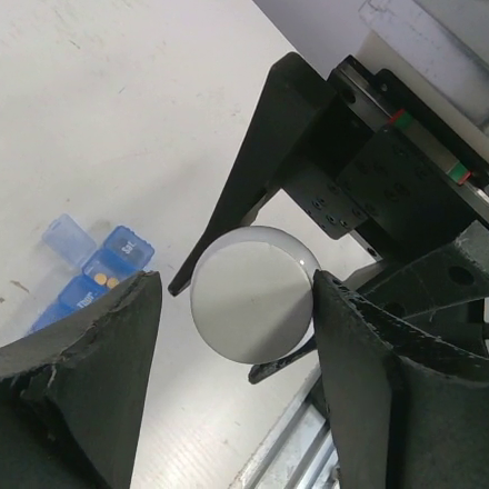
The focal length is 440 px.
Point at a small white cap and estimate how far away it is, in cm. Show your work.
Location: (251, 280)
Opposite edges: (246, 362), (259, 227)
Size in pixels = √((259 − 246)² + (362 − 227)²) = 136 px
Actual size ≈ 4.3 cm
Distance from the camera = focal length × actual size ÷ size in pixels = 440 × 4.3 ÷ 136 = 13.9 cm
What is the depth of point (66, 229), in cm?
35.0
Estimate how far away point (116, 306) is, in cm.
10.6
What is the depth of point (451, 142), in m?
0.140
